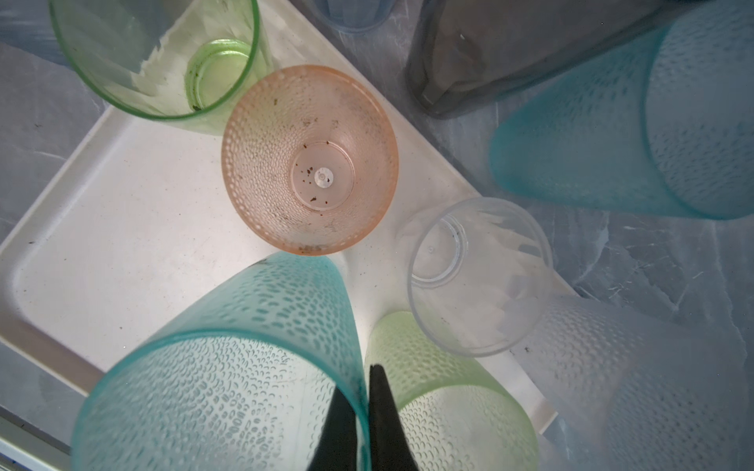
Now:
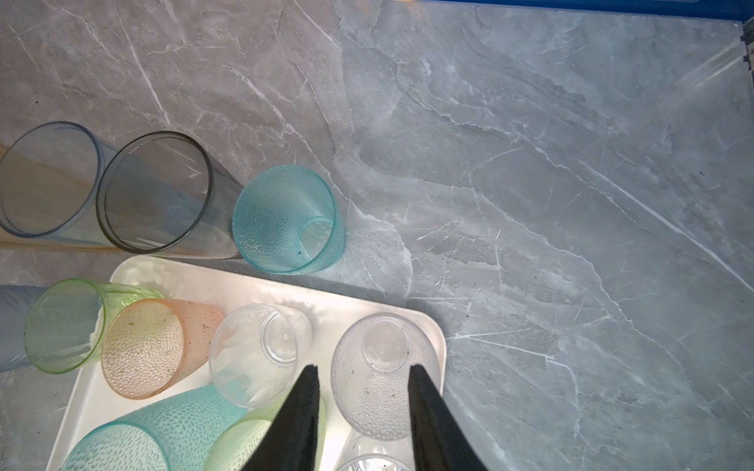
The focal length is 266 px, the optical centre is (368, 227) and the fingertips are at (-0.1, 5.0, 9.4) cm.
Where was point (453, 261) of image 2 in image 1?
[641, 275]
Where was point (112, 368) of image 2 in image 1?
[231, 162]
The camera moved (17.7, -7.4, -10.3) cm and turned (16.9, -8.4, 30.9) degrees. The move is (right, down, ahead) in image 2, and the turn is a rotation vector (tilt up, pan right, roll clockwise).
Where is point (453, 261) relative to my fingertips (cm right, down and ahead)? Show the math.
Same point in image 1: (641, 275)
Lens distortion: small
Without the rotation = (641, 275) rotated by (-16.9, 8.4, -30.9) degrees = (744, 178)
Disparity in x = 744 - 453 = 291 px
Pixels from centre = 744 - 368 = 376 px
Depth = (focal length * move right - pixels from centre * move ahead) / disparity = (266 * 17.7 - 376 * (-10.3)) / 291 = (4708.2 - (-3872.8)) / 291 = 8581 / 291 = 29.5 cm
Right of the camera ≈ 9.5 cm
Down from the camera ≈ 3.6 cm
Offset = (right, down, depth) - fingertips = (9.5, 3.6, 29.5) - (-0.1, 5.0, 9.4) = (9.6, -1.4, 20.1) cm
Between the fingers? no
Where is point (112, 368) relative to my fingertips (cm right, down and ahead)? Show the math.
Same point in image 1: (231, 162)
Lens distortion: small
Without the rotation = (231, 162) rotated by (-16.9, 8.4, -30.9) degrees = (282, 305)
Disparity in x = 282 - 112 = 170 px
Pixels from centre = 282 - 368 = -86 px
Depth = (focal length * move right - pixels from centre * move ahead) / disparity = (266 * 17.7 - (-86) * (-10.3)) / 170 = (4708.2 - 885.8) / 170 = 3822.4 / 170 = 22.5 cm
Right of the camera ≈ -21.7 cm
Down from the camera ≈ 11.3 cm
Offset = (right, down, depth) - fingertips = (-21.7, 11.3, 22.5) - (-0.1, 5.0, 9.4) = (-21.6, 6.3, 13.1) cm
Between the fingers? no
